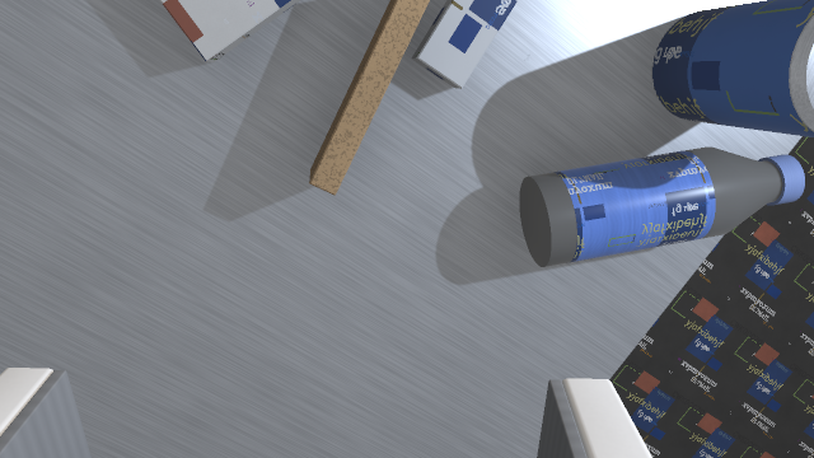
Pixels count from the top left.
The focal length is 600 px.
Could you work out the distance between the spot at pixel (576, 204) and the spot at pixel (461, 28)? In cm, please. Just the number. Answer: 11.5
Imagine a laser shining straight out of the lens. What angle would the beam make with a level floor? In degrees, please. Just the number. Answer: 73
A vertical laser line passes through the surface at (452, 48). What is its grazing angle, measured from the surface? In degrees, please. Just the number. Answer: 90
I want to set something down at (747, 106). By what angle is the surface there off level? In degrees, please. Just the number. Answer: 90
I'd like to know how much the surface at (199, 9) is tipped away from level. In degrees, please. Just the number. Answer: 0
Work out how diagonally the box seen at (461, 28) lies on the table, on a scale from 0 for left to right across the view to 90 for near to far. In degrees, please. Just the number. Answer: 57
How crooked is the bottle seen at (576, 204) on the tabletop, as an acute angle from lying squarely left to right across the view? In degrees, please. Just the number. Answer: 8
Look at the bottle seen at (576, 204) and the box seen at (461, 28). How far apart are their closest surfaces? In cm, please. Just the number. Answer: 6.5
